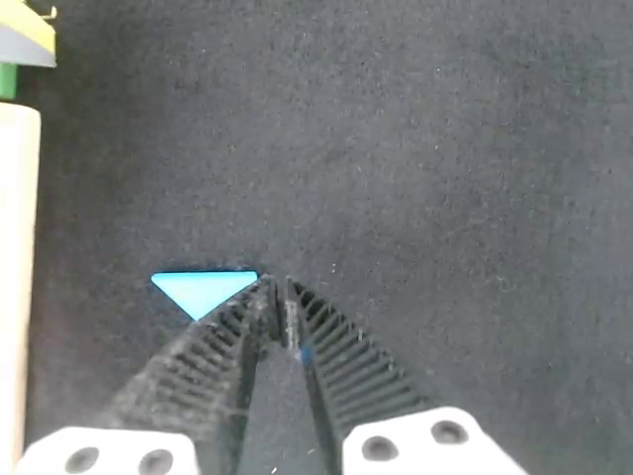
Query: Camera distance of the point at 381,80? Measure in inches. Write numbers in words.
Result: seven inches
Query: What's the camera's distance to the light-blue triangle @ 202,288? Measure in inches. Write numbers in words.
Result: six inches
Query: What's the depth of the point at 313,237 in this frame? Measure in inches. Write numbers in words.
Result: six inches
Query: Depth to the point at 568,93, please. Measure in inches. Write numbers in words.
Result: seven inches
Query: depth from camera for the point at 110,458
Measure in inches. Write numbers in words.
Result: three inches
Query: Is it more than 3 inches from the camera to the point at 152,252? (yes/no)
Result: yes
